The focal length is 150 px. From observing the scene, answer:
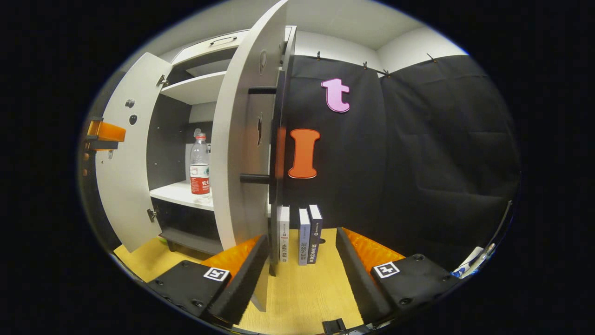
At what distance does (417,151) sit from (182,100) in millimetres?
1256

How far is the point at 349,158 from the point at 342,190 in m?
0.21

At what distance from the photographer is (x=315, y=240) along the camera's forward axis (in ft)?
1.87

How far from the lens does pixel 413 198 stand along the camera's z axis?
2.091ft

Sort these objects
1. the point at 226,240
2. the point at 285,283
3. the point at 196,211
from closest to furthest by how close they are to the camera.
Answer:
the point at 226,240 → the point at 285,283 → the point at 196,211

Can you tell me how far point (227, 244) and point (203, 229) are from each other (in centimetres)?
64.5

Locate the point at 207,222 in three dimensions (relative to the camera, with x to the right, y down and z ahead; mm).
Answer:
(-475, 305, 635)

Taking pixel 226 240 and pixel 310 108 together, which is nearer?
pixel 226 240

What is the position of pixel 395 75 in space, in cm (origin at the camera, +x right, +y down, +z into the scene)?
(68.7, -77.1, 67.0)

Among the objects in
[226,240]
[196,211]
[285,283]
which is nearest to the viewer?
[226,240]

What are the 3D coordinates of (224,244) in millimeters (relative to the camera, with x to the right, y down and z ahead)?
(-71, 80, 116)

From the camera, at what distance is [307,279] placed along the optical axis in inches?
19.17

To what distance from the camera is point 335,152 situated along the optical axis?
78.8cm

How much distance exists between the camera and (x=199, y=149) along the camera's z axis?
0.38m

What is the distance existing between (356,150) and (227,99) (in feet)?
2.63

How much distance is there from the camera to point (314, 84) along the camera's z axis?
0.74 m

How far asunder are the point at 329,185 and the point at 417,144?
0.58 metres

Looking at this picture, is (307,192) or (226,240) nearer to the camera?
(226,240)

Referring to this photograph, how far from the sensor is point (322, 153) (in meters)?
0.78

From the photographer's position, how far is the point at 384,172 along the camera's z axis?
83.1 centimetres

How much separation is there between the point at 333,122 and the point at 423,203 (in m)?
0.71

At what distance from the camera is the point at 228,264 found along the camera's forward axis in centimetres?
7.9

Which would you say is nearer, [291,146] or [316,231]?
[316,231]
